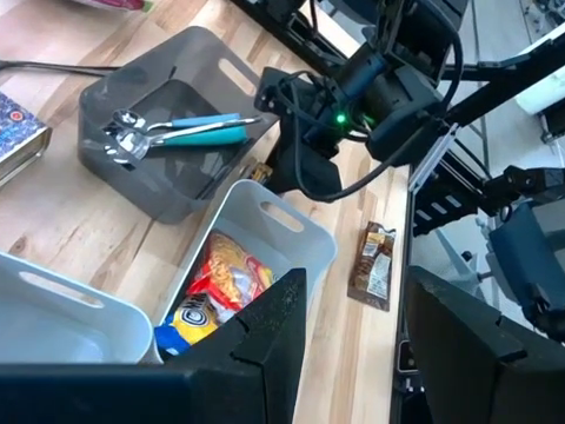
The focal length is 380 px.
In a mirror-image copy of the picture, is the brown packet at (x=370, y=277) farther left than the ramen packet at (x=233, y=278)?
yes

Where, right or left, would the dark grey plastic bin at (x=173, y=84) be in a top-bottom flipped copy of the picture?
left

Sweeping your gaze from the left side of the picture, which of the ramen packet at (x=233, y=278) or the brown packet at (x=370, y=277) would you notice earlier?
the ramen packet

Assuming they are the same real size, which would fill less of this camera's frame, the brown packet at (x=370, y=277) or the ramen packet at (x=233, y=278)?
the brown packet

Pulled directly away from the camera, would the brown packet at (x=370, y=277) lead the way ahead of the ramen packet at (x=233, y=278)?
yes

